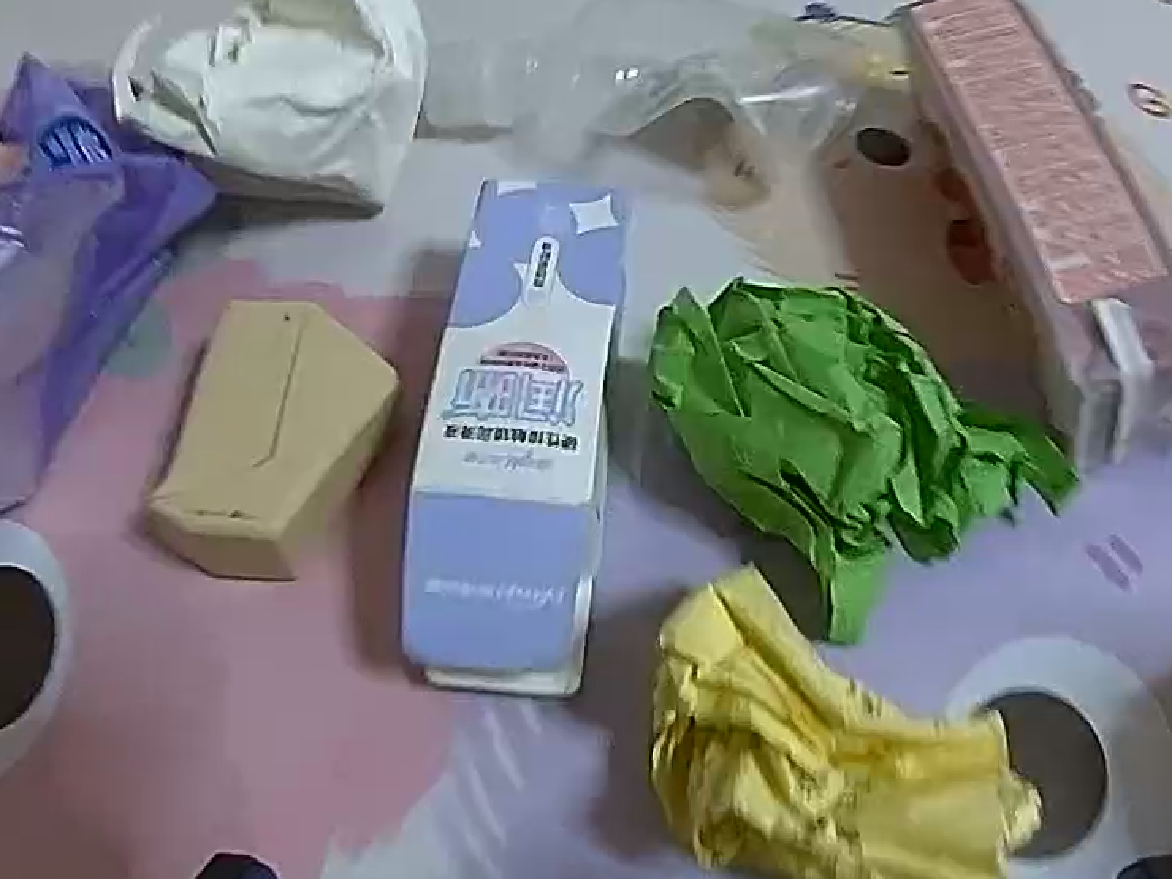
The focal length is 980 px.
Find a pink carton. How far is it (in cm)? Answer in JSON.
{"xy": [1069, 217], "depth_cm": 20.5}
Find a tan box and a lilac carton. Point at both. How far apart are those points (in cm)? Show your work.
Tan box: pixel (270, 439), depth ≈ 19.1 cm
Lilac carton: pixel (515, 423), depth ≈ 18.4 cm
Offset across the image ≈ 5.5 cm
Depth offset = 19.1 − 18.4 = 0.7 cm
Total distance = √(offset across the image² + depth offset²) = √(5.5² + 0.7²) = 5.5 cm
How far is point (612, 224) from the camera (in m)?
0.210
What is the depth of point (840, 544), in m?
0.203
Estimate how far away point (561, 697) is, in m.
0.203
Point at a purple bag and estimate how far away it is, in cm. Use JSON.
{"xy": [8, 312], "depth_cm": 15.2}
